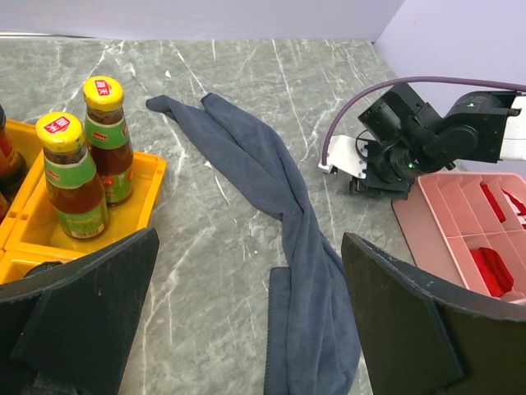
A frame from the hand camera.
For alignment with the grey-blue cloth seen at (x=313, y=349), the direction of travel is right.
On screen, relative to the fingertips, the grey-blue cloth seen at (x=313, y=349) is lower.
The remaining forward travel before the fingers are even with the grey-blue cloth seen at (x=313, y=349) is 3.3 cm.
